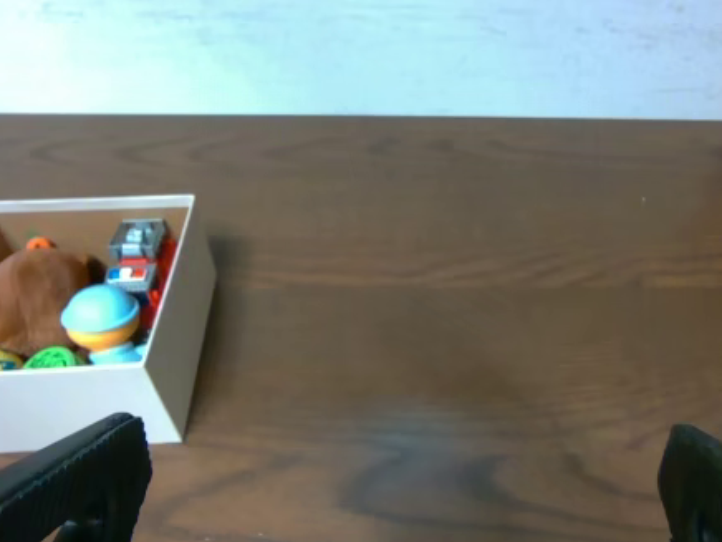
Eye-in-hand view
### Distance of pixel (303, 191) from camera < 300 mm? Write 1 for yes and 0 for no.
0

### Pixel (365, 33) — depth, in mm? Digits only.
700

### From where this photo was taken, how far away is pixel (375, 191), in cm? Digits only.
65

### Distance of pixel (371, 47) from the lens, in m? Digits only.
0.71

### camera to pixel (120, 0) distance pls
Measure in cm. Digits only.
68

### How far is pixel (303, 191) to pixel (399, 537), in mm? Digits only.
410

